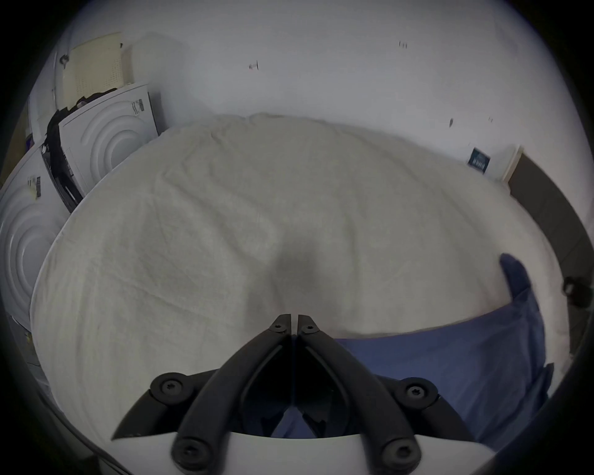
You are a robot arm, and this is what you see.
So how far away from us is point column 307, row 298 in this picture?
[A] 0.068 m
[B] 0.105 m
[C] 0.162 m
C
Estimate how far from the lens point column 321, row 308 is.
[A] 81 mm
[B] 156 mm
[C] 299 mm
B
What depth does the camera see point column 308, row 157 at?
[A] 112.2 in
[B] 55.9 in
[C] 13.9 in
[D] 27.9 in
C
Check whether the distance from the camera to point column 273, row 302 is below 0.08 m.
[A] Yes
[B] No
B
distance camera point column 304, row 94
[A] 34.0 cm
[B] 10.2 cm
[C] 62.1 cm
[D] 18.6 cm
C
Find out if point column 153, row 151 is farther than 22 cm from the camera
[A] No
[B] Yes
B
